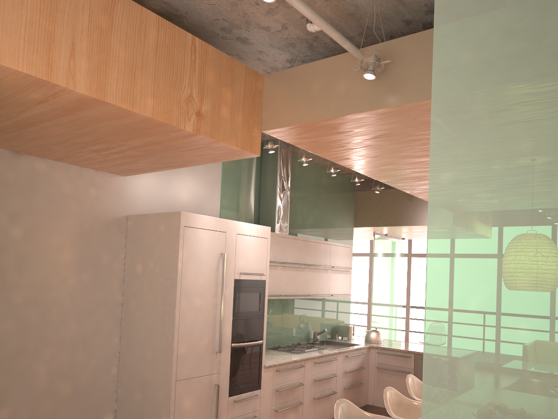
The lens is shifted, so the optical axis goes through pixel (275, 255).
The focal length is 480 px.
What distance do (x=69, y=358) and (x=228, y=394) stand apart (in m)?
1.40

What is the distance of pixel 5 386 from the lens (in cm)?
354

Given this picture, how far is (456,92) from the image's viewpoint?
151cm

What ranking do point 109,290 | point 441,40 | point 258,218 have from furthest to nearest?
point 258,218 > point 109,290 > point 441,40

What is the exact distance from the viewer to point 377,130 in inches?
127

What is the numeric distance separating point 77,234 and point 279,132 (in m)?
1.90

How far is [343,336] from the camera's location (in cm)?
715

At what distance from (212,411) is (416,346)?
141 inches

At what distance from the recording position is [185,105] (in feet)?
9.25

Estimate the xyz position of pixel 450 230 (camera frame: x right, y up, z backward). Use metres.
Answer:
(0.54, 0.08, -1.49)

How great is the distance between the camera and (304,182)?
6568mm

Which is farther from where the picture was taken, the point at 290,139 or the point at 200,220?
the point at 200,220

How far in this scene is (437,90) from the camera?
154 centimetres

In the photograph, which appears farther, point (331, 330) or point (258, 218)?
point (331, 330)

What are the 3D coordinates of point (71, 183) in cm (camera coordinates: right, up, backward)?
(-167, 60, -393)

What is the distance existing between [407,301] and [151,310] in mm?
8701

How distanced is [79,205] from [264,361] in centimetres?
226

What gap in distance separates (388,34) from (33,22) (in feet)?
6.95

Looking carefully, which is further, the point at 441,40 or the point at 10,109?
the point at 10,109

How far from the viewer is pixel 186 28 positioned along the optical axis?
3.19m

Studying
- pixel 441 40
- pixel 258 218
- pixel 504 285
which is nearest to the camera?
pixel 504 285

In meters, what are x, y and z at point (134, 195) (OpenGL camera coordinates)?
(-1.29, 0.56, -4.41)

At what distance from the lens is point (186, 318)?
3969 millimetres
